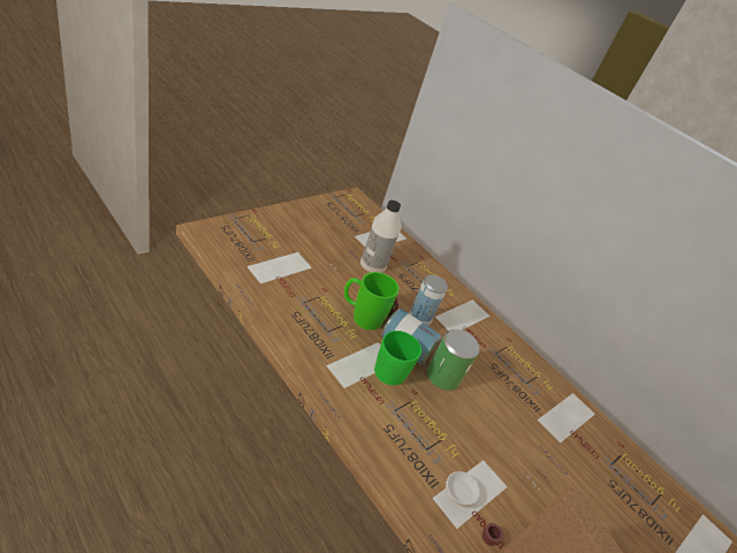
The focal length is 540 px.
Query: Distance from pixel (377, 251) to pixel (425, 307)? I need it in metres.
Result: about 0.205 m
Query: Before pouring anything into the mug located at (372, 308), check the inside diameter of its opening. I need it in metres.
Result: about 0.072 m
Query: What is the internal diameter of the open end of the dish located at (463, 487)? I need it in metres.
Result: about 0.056 m
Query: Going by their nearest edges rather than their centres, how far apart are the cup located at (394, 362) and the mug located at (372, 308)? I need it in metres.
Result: about 0.067 m
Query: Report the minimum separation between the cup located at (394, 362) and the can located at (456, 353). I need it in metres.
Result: about 0.040 m
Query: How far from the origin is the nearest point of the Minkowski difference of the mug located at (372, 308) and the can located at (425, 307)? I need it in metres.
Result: about 0.048 m
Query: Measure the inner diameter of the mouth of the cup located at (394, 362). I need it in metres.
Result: about 0.074 m
